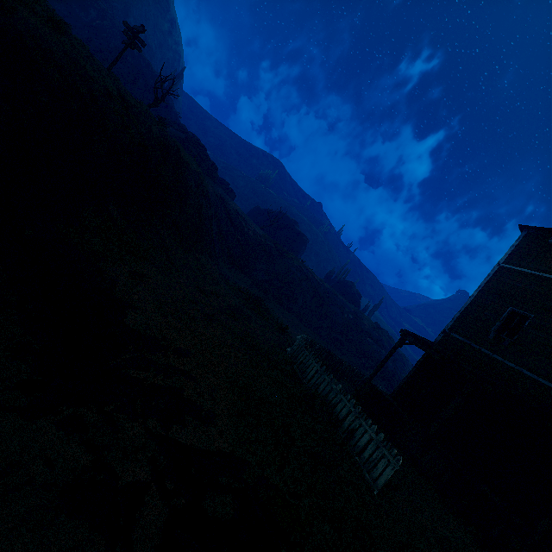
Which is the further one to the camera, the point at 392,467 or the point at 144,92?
the point at 144,92

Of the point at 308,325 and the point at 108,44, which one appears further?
the point at 108,44

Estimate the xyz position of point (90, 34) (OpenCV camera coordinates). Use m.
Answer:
(-18.86, -24.54, 28.00)

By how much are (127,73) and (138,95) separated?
2165 millimetres

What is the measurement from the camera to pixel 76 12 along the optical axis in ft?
90.3

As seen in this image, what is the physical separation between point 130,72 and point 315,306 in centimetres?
3306

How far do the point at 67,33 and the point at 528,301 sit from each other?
71.2 ft

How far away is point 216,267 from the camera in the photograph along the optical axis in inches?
663

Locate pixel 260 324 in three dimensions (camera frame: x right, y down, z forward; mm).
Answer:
(-766, 2338, 13242)

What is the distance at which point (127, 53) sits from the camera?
30688 mm

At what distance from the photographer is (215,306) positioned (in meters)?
10.5

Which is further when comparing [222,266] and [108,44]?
[108,44]

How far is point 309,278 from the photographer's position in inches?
1241

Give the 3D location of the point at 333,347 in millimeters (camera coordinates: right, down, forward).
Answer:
(5608, 6957, 26984)

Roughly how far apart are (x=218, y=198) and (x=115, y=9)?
32.3 metres

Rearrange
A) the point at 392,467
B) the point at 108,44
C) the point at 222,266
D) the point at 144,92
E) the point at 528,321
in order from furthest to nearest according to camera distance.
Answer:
the point at 144,92, the point at 108,44, the point at 222,266, the point at 528,321, the point at 392,467

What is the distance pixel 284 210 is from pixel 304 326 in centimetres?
4273

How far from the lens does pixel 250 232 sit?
3048 cm

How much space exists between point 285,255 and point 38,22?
2471cm

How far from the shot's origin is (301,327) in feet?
84.7

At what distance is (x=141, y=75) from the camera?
32.0 m

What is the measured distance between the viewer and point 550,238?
39.1ft

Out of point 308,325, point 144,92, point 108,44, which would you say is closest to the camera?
point 308,325
